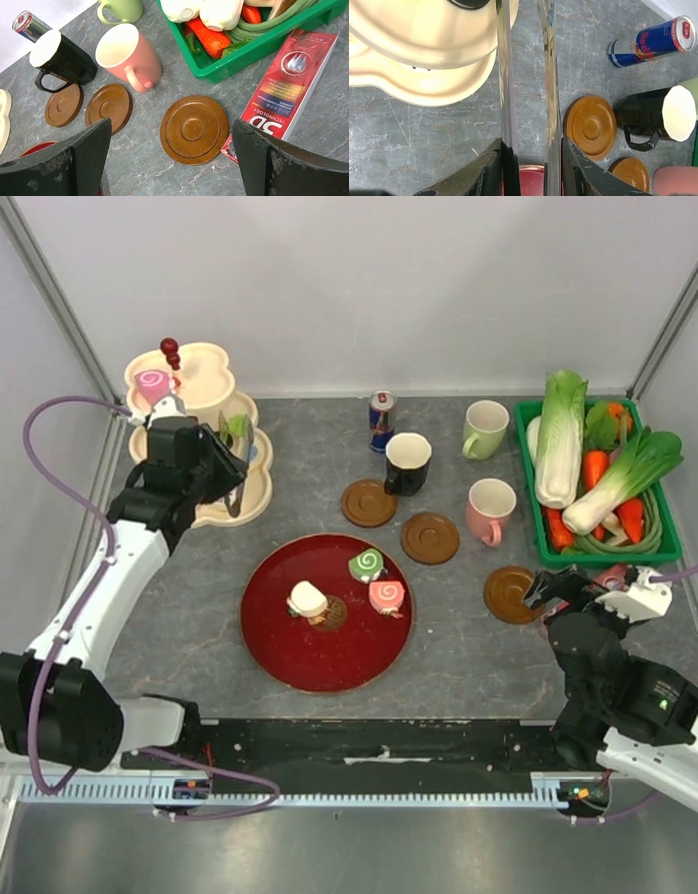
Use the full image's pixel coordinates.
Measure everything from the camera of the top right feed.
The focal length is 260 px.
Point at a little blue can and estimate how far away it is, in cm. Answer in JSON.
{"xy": [650, 41], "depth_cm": 39.4}
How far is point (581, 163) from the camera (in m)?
0.108
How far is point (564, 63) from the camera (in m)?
0.426
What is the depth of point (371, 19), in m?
0.170
